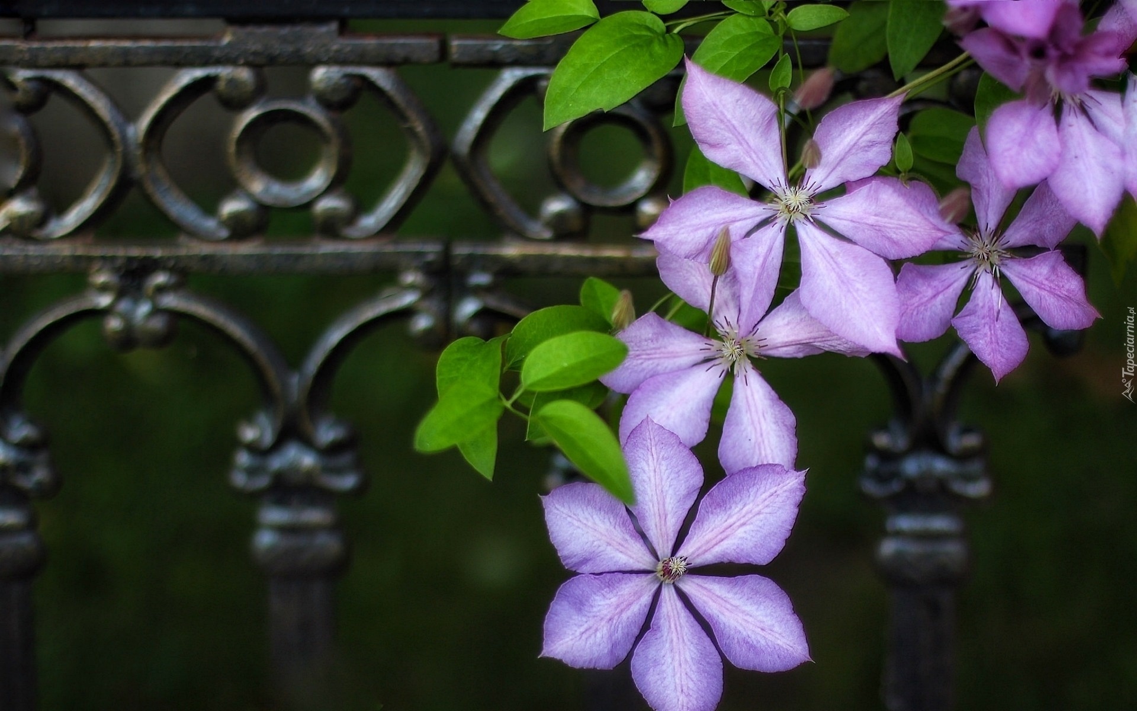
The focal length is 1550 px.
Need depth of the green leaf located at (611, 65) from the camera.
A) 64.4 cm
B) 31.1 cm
A
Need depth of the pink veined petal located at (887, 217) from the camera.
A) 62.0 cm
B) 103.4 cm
A
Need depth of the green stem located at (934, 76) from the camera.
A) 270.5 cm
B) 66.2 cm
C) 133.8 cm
B
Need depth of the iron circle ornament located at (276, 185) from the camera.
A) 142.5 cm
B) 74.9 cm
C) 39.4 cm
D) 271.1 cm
B
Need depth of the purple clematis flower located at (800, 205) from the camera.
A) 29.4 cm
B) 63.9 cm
B
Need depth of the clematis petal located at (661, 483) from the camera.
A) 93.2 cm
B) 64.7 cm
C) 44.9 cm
B
